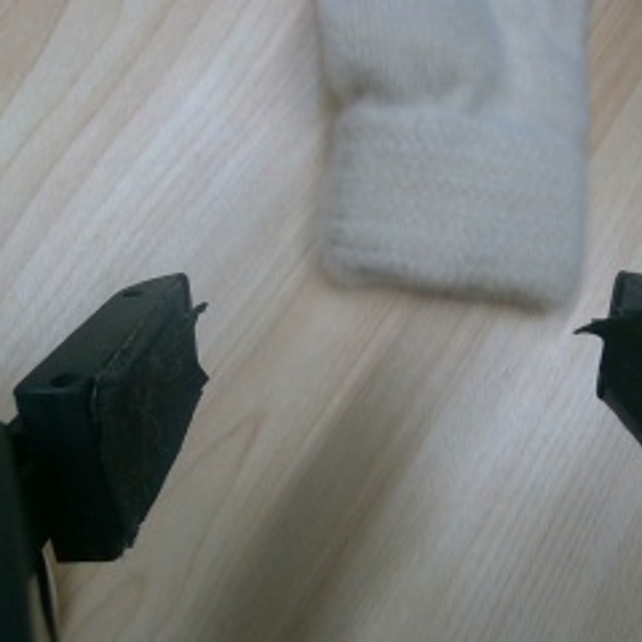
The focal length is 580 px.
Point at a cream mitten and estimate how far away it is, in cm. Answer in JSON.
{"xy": [453, 212], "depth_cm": 16.0}
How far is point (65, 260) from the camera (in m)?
0.160
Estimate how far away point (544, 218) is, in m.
0.164
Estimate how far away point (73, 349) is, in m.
0.075
